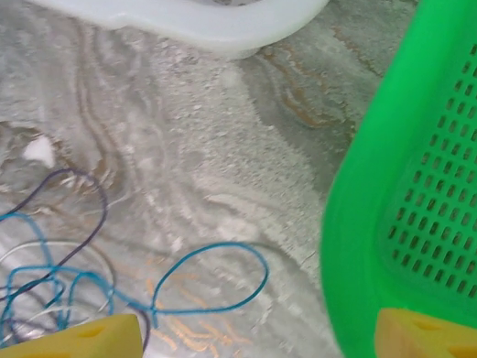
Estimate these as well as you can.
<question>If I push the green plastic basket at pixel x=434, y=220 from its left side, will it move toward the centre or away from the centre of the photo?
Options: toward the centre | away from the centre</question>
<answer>away from the centre</answer>
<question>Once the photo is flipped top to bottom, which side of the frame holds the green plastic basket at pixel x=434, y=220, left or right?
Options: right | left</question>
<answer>right</answer>
